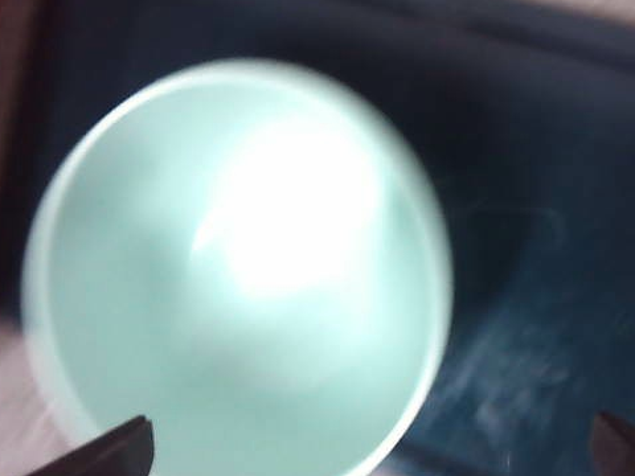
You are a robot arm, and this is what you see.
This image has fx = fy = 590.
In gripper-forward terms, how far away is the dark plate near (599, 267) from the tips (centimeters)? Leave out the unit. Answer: 7.9
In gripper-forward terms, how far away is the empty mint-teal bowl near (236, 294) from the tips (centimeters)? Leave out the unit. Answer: 10.0
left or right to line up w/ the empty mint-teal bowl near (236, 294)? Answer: left
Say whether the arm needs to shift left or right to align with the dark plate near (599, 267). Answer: right
